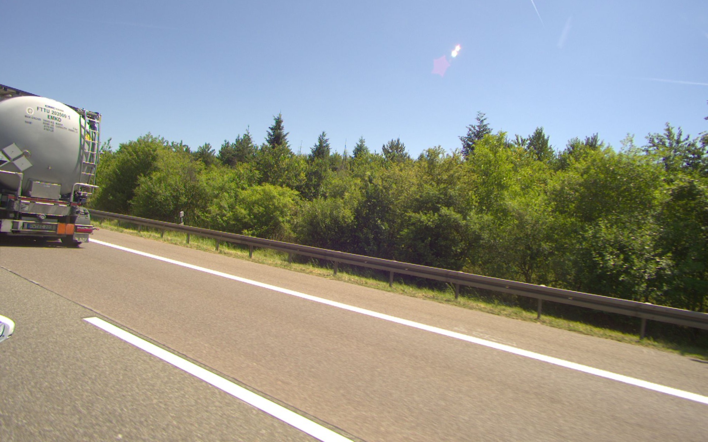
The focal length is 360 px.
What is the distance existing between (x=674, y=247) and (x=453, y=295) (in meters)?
6.91

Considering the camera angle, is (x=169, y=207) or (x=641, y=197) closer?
(x=641, y=197)

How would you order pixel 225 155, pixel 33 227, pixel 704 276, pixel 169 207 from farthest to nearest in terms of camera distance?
pixel 225 155 > pixel 169 207 > pixel 704 276 > pixel 33 227

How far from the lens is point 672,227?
10308 millimetres

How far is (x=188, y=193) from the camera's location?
22247 millimetres

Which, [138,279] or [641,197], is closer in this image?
[138,279]

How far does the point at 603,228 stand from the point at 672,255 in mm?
1852

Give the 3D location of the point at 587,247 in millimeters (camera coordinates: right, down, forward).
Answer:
(6518, 449, 10236)

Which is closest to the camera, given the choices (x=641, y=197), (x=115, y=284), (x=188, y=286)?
(x=115, y=284)

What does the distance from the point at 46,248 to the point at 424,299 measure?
1037 cm

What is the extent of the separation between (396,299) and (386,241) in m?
5.25

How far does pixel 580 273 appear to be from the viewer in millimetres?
10457

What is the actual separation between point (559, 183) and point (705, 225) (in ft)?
12.9

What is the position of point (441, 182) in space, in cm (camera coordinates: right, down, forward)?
(332, -177, 1400)

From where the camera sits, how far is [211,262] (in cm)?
1139

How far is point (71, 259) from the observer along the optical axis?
898cm

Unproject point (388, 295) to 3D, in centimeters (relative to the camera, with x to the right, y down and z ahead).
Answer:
(85, 159, 932)

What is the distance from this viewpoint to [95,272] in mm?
7654

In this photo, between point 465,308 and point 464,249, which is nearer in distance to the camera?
point 465,308

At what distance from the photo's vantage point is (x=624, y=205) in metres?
11.3

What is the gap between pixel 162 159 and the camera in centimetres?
2436

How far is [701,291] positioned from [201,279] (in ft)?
39.6

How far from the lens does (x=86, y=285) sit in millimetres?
6355
